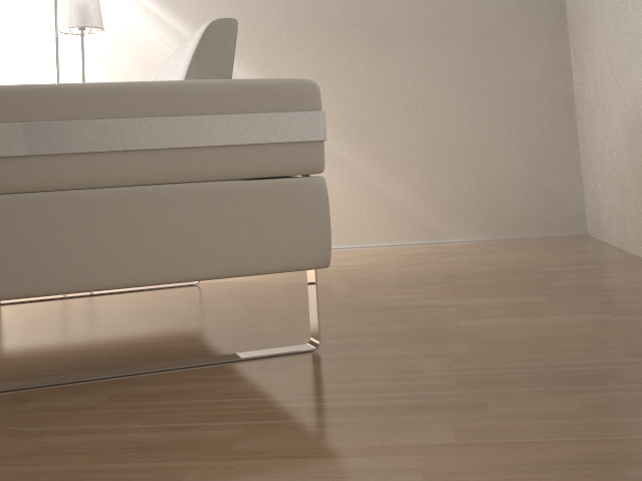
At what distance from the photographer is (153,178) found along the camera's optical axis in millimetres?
1700

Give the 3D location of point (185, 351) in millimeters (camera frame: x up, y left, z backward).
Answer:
(-242, 303, -2052)

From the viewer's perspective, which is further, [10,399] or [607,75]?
[607,75]

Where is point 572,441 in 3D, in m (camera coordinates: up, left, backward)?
(-0.26, -0.33, -1.24)

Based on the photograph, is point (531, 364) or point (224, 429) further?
point (531, 364)

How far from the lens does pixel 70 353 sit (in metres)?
2.12

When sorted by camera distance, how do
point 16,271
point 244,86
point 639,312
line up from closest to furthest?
point 16,271, point 244,86, point 639,312

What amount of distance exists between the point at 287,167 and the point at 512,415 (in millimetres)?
666

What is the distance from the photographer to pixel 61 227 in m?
1.65

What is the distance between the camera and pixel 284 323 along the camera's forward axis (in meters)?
2.34

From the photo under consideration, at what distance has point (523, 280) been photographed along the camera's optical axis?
2.86 m

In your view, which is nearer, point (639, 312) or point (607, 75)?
point (639, 312)

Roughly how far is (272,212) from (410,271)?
5.26ft

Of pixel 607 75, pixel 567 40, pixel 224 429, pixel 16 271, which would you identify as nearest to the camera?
pixel 224 429

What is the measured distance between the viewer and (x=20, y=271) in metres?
1.63

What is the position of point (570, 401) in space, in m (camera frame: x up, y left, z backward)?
(-0.24, -0.39, -1.44)

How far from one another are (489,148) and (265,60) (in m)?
1.23

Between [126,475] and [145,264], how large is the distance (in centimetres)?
54

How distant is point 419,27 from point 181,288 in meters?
1.95

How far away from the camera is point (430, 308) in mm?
2427

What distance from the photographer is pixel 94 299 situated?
3093 millimetres

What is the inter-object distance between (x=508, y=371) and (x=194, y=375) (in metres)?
0.61

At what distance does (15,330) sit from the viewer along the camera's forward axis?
2.52 m
